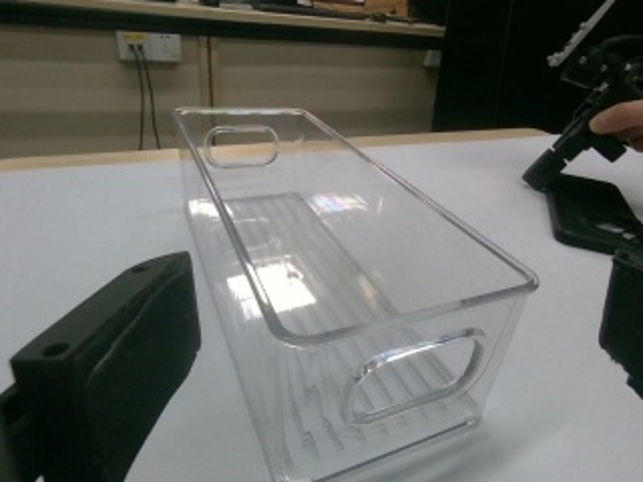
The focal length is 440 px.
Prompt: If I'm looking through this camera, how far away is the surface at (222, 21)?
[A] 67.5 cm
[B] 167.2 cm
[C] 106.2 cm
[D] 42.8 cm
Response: C

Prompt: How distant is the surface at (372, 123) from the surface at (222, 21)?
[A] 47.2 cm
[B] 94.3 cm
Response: B

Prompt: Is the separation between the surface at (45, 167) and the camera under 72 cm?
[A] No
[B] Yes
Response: B

